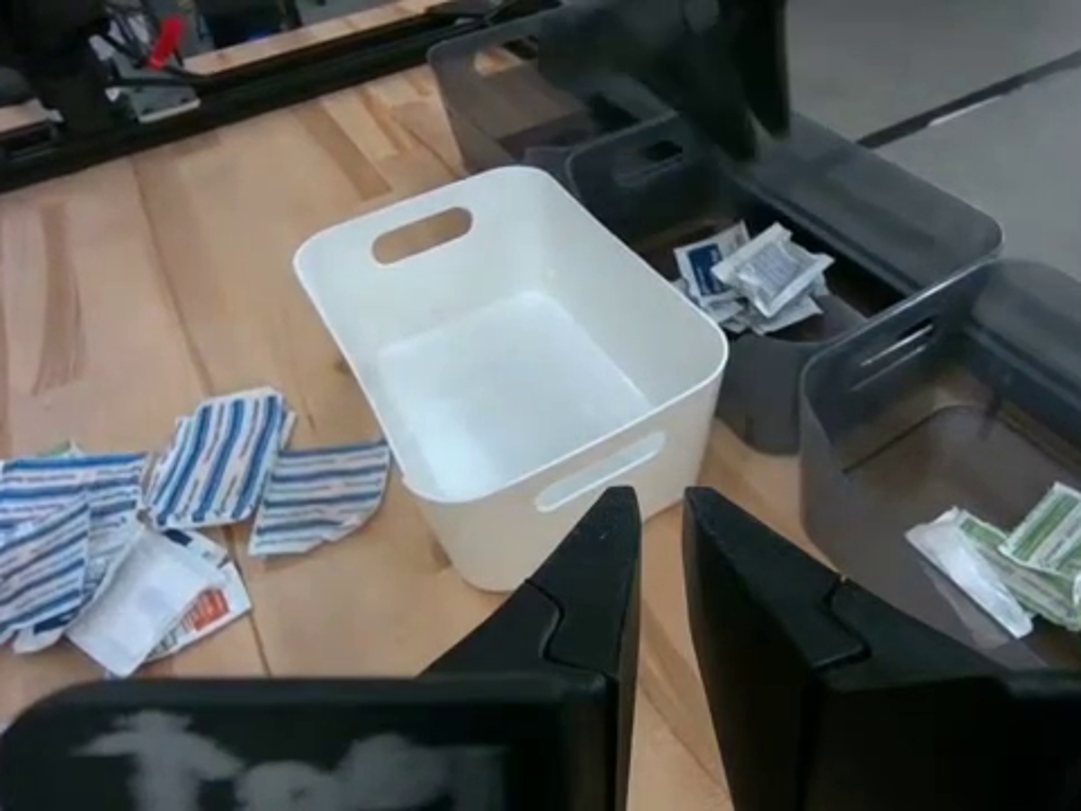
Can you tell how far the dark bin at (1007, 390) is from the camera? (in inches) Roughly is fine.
14 inches
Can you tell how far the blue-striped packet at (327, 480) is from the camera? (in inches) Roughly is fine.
14 inches
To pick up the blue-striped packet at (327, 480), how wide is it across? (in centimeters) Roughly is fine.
6 centimeters
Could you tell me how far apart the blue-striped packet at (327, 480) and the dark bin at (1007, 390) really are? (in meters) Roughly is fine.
0.33 meters
